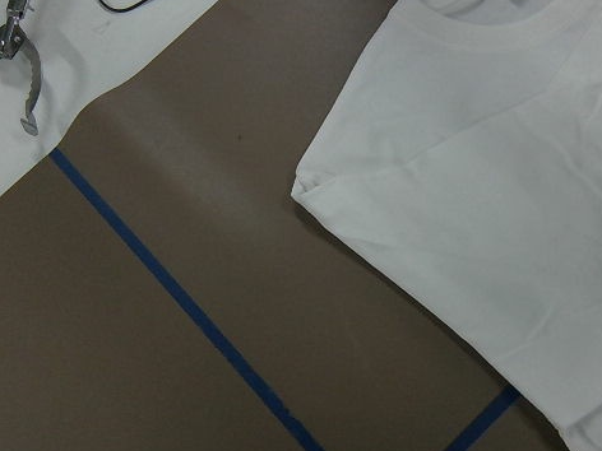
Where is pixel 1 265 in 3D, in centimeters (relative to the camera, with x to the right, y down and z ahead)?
(-24.6, 3.3, 49.7)

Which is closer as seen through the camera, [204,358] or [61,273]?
[204,358]

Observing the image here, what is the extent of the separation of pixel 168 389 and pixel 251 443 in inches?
2.95

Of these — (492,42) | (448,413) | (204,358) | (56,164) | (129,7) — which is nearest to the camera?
(448,413)

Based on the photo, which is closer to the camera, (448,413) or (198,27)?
(448,413)

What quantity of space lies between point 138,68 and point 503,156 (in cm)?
41.7

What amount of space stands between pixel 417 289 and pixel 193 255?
175mm

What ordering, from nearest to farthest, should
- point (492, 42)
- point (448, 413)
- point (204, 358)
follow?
point (448, 413) < point (204, 358) < point (492, 42)

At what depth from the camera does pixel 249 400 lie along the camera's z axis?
1.375 ft

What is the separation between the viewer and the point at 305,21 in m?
0.516

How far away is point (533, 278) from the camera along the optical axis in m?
0.406

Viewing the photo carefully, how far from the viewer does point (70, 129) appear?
0.525 m

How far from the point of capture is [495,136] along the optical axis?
44.7 centimetres

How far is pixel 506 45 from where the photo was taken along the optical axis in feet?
1.544

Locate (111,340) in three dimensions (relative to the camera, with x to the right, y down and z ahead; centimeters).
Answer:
(-14.5, 8.8, 45.6)

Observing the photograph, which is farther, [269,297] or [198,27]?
[198,27]

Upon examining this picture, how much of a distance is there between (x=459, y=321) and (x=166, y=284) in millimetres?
222

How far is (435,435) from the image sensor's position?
1.268 feet

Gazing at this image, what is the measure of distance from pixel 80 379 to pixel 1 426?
0.070 m

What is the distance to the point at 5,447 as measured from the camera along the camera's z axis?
0.445 m

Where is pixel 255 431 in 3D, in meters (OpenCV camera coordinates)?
(-0.032, 0.145, 0.411)

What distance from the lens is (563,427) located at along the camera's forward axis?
36.4 cm

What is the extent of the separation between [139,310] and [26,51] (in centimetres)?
36.8
